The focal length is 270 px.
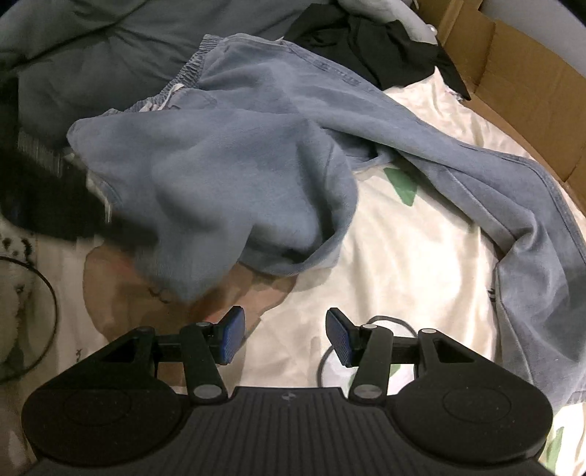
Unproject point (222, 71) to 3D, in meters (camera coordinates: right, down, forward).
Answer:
(-0.108, -0.273, 0.360)

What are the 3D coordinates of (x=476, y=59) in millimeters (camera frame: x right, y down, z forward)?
(433, -431, 406)

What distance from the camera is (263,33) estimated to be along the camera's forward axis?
40.6 cm

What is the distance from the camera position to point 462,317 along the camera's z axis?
8.57 inches

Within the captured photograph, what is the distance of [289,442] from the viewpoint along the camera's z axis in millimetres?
40

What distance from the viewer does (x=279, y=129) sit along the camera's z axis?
8.16 inches

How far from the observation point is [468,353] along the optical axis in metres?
0.066

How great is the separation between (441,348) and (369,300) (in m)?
0.161

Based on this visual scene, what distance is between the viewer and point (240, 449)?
0.038 m

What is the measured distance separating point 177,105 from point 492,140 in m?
0.535

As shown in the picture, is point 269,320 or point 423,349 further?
point 269,320

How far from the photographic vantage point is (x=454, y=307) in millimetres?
224

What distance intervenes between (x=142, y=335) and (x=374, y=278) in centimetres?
21.0

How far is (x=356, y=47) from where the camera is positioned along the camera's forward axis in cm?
37.0

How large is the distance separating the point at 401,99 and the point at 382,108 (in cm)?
10.6

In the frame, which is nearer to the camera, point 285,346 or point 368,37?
point 285,346

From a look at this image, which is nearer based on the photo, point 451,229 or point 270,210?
point 270,210
